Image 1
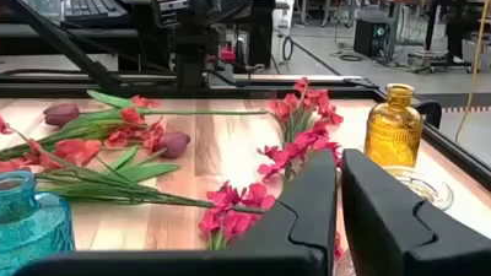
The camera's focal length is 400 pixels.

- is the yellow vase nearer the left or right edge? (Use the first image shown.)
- Right.
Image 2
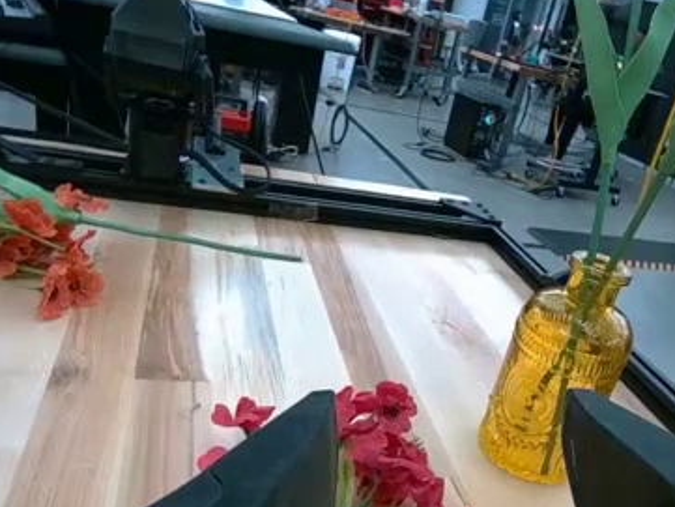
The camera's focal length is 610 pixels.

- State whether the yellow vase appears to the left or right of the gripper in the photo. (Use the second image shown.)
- Right.
